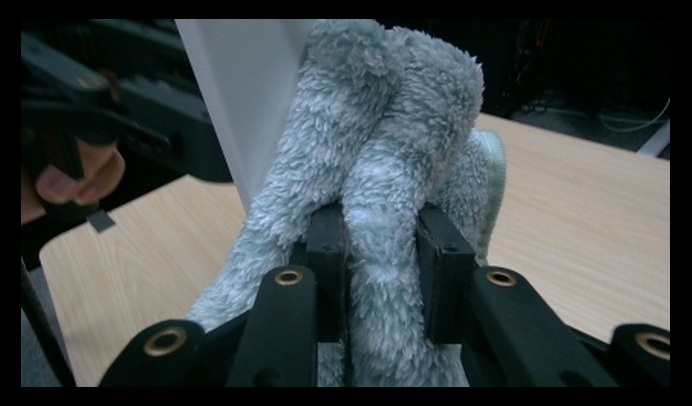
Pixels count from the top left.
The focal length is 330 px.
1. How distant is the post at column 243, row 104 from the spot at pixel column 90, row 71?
2.0 in
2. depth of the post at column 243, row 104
3.7 in
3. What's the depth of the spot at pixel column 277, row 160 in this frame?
3.5 in
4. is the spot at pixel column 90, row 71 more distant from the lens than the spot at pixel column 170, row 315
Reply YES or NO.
NO
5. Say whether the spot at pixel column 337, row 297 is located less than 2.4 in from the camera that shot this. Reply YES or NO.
NO
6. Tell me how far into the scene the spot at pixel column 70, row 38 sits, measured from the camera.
5.1 in
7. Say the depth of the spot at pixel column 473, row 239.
4.8 in
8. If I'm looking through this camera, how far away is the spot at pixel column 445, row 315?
3.0 in
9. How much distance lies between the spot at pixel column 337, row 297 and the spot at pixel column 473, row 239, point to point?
2.6 in
